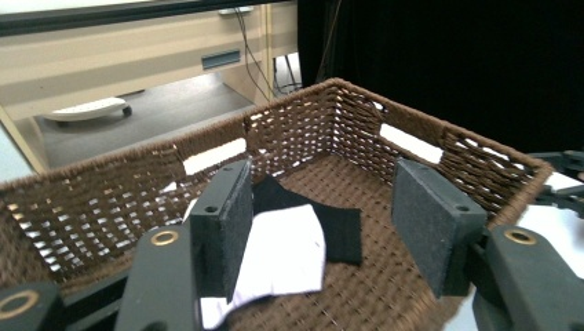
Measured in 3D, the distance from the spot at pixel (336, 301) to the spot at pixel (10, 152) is 1470 mm.
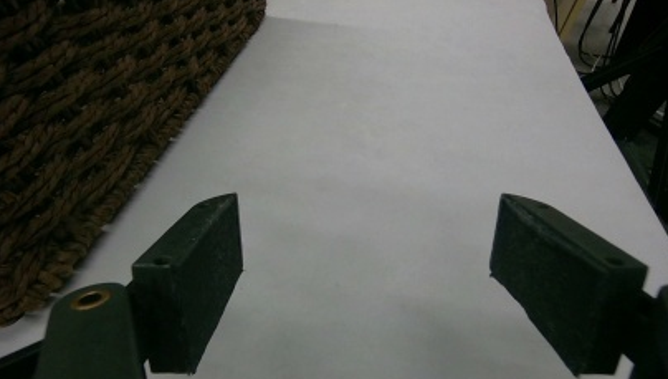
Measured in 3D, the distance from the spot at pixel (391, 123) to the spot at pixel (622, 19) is 1506 mm.
